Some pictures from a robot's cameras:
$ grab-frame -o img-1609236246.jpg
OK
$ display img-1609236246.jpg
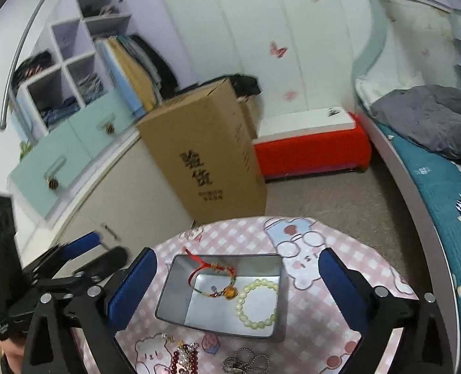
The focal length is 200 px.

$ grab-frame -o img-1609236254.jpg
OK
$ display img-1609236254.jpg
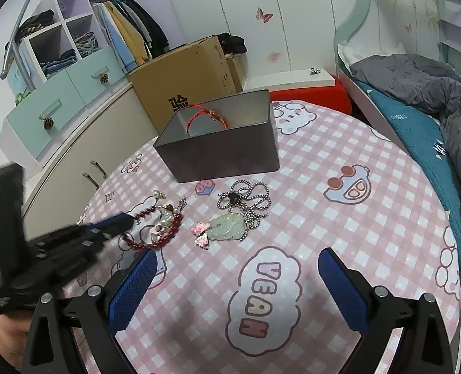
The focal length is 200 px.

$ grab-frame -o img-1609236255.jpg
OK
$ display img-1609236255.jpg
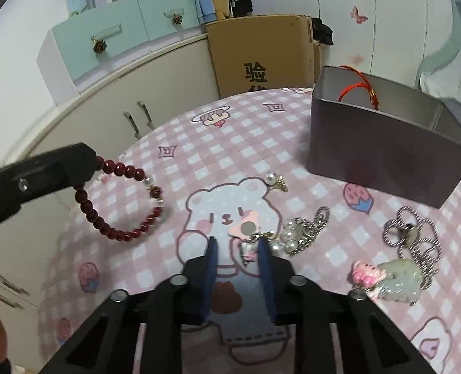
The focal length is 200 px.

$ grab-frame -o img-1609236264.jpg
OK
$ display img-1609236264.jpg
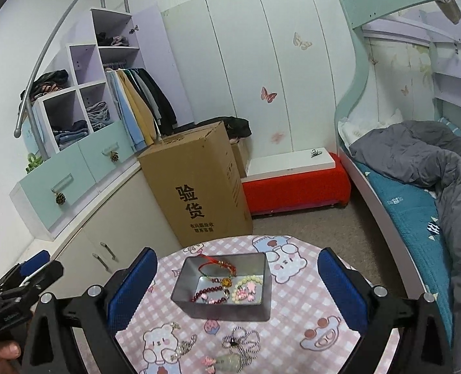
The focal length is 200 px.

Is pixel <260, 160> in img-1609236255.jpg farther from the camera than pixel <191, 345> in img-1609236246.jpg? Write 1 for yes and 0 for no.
0
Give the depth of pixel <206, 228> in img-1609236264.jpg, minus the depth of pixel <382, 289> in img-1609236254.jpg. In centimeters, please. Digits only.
111.8
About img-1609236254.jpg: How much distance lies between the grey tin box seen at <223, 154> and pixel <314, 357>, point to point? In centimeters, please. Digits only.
21.9
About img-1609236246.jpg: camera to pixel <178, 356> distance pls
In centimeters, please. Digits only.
19.5
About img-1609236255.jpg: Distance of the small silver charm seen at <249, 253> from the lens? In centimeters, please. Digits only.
12.3
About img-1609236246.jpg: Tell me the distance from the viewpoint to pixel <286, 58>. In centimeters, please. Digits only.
112.1
